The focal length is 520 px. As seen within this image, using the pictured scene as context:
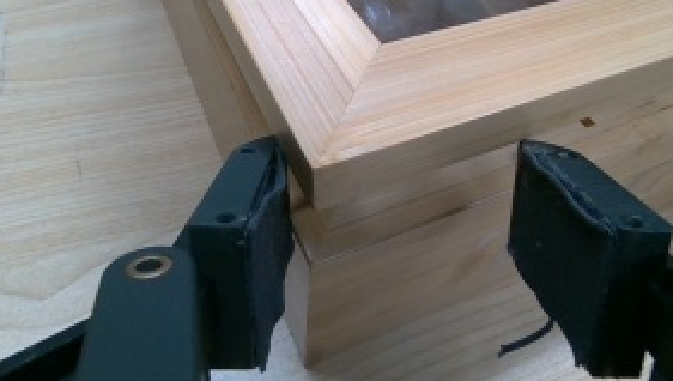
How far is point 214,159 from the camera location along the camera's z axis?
0.203 meters

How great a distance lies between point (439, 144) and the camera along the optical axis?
0.086 m

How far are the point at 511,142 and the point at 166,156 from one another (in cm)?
14.5

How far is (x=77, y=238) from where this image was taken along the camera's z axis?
0.594 ft

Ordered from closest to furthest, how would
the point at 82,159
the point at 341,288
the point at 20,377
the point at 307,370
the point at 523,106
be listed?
the point at 20,377 < the point at 523,106 < the point at 341,288 < the point at 307,370 < the point at 82,159

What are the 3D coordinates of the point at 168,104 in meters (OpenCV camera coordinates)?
(-0.070, -0.036, 0.217)

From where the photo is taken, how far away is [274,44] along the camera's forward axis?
3.78 inches

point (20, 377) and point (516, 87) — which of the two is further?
point (516, 87)

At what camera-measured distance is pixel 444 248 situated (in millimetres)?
128

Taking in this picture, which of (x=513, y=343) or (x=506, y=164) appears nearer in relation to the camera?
(x=506, y=164)

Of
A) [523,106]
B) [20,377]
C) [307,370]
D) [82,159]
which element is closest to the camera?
[20,377]

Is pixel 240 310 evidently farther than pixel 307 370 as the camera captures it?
No

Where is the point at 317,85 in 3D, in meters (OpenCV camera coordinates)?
(-0.003, -0.018, 0.090)

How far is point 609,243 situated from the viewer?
70mm

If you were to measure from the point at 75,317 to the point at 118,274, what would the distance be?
0.376ft

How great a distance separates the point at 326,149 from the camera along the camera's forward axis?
81 mm

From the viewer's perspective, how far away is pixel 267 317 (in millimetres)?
84

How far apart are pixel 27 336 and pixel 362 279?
4.43 inches

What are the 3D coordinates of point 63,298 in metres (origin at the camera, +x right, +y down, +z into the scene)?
(-0.087, 0.034, 0.169)

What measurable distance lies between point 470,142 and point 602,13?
4.5 centimetres

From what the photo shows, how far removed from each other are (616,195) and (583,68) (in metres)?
0.028

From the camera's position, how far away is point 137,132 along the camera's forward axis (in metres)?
0.208

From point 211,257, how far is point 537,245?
54 millimetres
